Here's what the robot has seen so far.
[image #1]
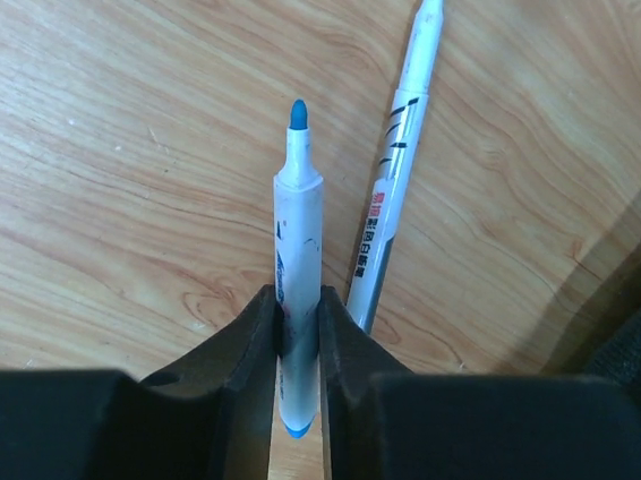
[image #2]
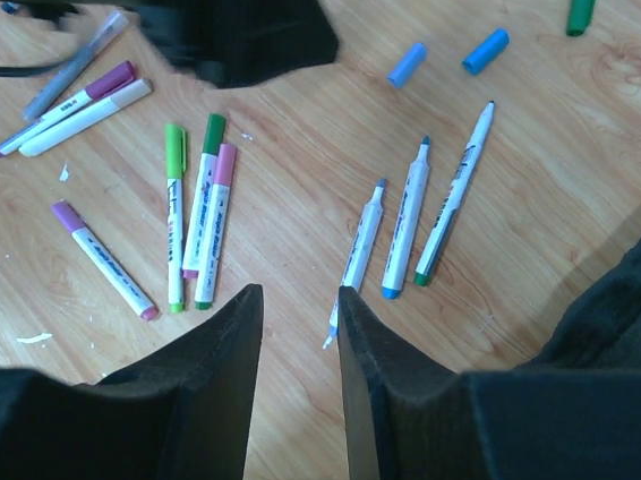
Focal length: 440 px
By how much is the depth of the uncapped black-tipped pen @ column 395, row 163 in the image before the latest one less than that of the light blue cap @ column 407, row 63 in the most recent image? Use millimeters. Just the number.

163

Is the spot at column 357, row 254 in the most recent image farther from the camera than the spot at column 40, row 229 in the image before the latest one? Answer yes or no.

yes

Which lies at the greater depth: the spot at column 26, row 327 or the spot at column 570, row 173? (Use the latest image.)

spot at column 26, row 327

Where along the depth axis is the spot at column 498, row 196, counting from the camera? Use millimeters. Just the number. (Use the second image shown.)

292

